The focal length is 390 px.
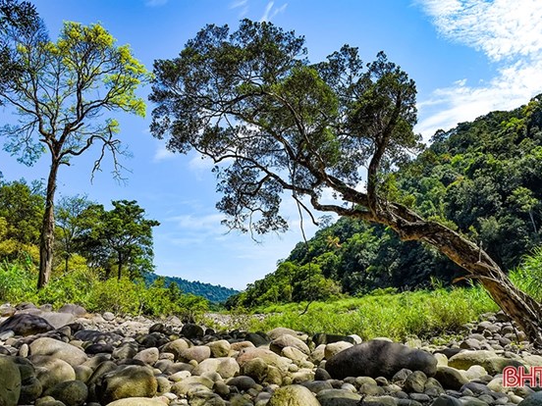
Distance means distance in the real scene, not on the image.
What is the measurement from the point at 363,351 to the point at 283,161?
18.9ft

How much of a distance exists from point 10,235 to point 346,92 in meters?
23.2

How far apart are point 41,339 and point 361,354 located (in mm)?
3714

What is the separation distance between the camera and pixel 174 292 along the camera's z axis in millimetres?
16472

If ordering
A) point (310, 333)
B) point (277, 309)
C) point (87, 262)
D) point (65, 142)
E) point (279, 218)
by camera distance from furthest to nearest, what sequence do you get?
point (87, 262) → point (277, 309) → point (65, 142) → point (279, 218) → point (310, 333)

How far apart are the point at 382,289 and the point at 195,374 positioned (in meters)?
31.9

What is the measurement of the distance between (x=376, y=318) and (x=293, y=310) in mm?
5495

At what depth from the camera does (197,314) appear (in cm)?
1171

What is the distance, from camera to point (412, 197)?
806 centimetres

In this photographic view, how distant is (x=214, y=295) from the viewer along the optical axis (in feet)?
230

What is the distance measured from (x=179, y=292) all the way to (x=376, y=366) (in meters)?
13.9

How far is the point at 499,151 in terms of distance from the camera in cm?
3975

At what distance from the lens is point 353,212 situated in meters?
7.72

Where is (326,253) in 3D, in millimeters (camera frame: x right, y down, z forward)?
(5854, 5332, 41594)

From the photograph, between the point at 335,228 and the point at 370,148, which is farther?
the point at 335,228

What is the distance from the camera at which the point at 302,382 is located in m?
3.87

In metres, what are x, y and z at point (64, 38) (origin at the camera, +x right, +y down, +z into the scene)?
(-7.60, -6.05, 14.35)

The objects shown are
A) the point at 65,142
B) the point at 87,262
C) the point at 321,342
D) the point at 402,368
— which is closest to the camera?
the point at 402,368

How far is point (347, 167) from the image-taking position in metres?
8.92

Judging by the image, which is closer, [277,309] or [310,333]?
[310,333]

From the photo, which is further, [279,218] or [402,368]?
[279,218]

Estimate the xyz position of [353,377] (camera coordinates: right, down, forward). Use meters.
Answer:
(0.87, 1.82, 4.12)

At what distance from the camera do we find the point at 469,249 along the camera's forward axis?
21.4 ft
